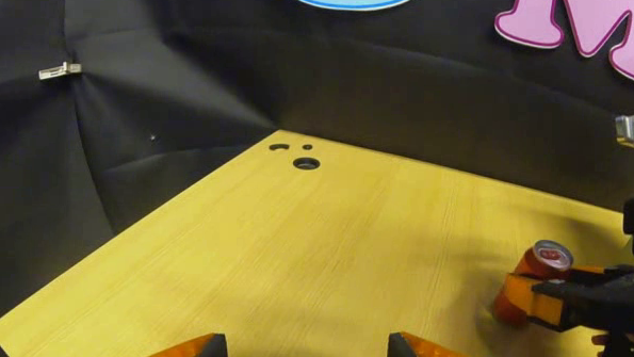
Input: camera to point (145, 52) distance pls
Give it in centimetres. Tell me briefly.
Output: Roughly 65.2 cm from the viewpoint.
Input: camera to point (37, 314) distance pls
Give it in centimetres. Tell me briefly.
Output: Roughly 27.7 cm from the viewpoint.
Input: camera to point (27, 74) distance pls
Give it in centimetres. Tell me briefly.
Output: Roughly 47.9 cm from the viewpoint.
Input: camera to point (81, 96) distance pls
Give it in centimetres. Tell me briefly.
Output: Roughly 61.3 cm from the viewpoint.
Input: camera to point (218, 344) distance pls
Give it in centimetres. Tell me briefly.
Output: Roughly 14.3 cm from the viewpoint.
